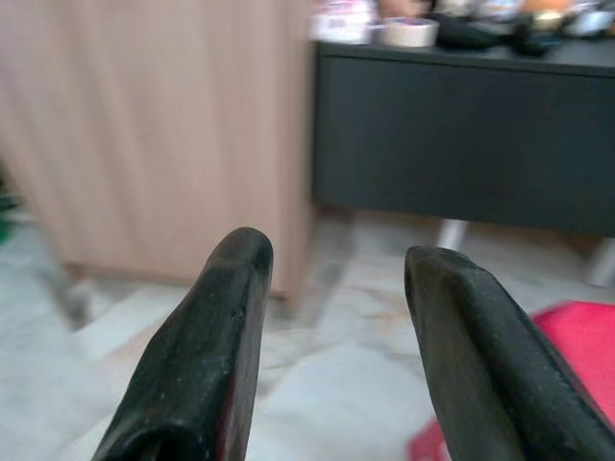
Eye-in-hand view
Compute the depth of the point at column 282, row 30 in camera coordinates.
0.534 meters
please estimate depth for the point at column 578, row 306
0.398 meters
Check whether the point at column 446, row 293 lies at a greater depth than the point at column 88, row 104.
nope
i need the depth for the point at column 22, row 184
0.802 meters
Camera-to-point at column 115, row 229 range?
0.828 meters
